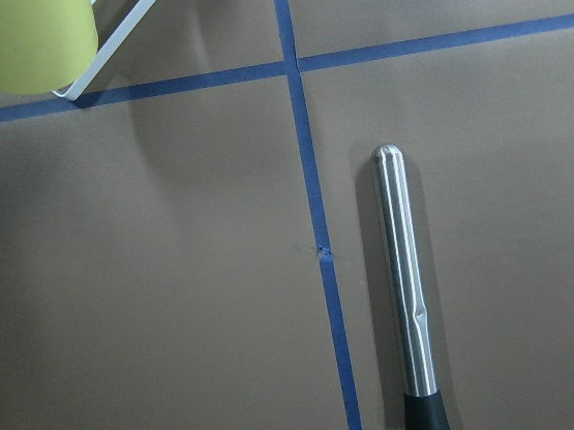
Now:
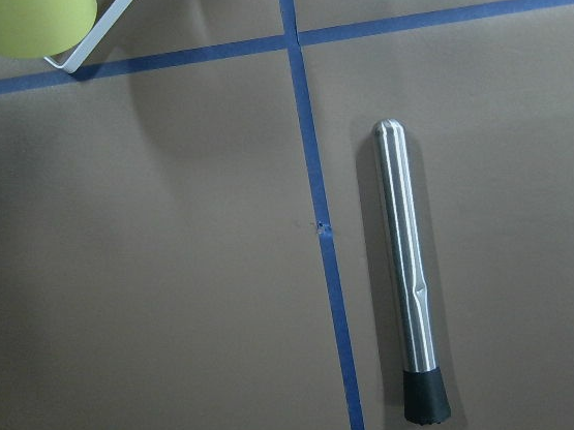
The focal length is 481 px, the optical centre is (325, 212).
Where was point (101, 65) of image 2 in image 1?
[102, 92]
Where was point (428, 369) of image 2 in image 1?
[429, 393]
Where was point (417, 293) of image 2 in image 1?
[417, 317]
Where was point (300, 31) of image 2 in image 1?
[299, 57]
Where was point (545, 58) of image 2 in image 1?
[543, 82]
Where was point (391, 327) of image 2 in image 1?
[391, 350]
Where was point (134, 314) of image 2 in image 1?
[136, 339]
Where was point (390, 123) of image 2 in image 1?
[389, 149]
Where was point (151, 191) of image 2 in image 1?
[152, 217]
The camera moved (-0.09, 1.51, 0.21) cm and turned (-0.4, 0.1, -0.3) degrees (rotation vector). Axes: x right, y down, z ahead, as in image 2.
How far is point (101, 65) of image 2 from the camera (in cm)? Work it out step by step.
Same point in image 1: (102, 92)
Lens distortion: small
With the camera's turn undone = (102, 92) rotated by (0.4, -0.1, 0.3) degrees = (101, 87)
Disparity in y = 87 − 65 = 22 px
Pixels from centre = 87 − 212 = -125 px
Depth = (focal length × move down − pixels from centre × move ahead) ÷ disparity = (481 × 1.51 − (-125) × 0.21) ÷ 22 = (726.31 − (-26.25)) ÷ 22 = 752.56 ÷ 22 = 34.2 cm
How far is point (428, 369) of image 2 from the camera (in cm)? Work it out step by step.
Same point in image 1: (429, 393)
Lens distortion: small
With the camera's turn undone = (429, 393) rotated by (0.4, -0.1, 0.3) degrees = (427, 390)
Disparity in y = 390 − 369 = 21 px
Pixels from centre = 390 − 212 = 178 px
Depth = (focal length × move down − pixels from centre × move ahead) ÷ disparity = (481 × 1.51 − 178 × 0.21) ÷ 21 = (726.31 − 37.38) ÷ 21 = 688.93 ÷ 21 = 32.8 cm
